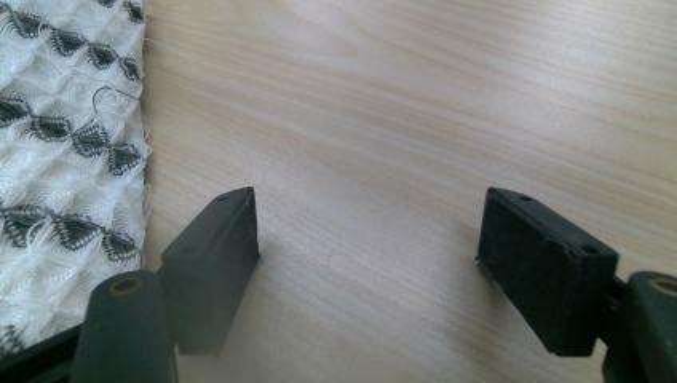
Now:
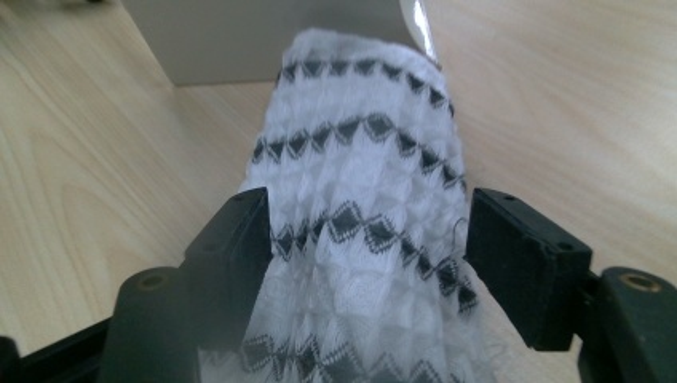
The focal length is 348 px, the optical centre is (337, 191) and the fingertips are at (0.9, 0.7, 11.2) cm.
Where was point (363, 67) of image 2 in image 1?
out of view
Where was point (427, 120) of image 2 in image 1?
[80, 12]
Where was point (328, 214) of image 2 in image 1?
out of view
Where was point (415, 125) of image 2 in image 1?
[57, 14]
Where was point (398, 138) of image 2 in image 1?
[15, 19]
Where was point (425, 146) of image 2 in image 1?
[65, 30]
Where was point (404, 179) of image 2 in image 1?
[22, 55]
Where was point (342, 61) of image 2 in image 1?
out of view
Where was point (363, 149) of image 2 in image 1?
out of view
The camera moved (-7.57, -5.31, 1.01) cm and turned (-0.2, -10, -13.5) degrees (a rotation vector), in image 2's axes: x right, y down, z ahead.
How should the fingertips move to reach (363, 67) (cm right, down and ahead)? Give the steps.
In image 1: out of view, so can't triangulate
Estimated depth ≈ 13.2 cm
Right of the camera = (x − centre x) × depth ÷ focal length = (363 − 337) × 13.2 ÷ 348 = 1.0 cm
Down from the camera = (y − centre y) × depth ÷ focal length = (67 − 191) × 13.2 ÷ 348 = -4.7 cm
Offset = (right, down, depth) − fingertips = (1.0, -4.7, 13.2) − (0.9, 0.7, 11.2) = (0.1, -5.4, 2.0) cm
Between the fingers? no
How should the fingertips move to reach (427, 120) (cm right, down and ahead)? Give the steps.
In image 1: (80, 12)
Lens distortion: small
With the camera's turn undone = (80, 12) rotated by (0.2, 10, 13.5) degrees = (206, -16)
Parallax in x = 206 − 427 = -221 px
Pixels from centre = 206 − 337 = -131 px
Depth = (focal length × move right − pixels from centre × move ahead) ÷ parallax = (348 × (-7.57) − (-131) × 1.01) ÷ (-221) = (-2634.36 − (-132.31)) ÷ (-221) = -2502.05 ÷ (-221) = 11.3 cm
Right of the camera = (x − centre x) × depth ÷ focal length = (427 − 337) × 11.3 ÷ 348 = 2.9 cm
Down from the camera = (y − centre y) × depth ÷ focal length = (120 − 191) × 11.3 ÷ 348 = -2.3 cm
Offset = (right, down, depth) − fingertips = (2.9, -2.3, 11.3) − (0.9, 0.7, 11.2) = (2.0, -3.0, 0.1) cm
Between the fingers? no
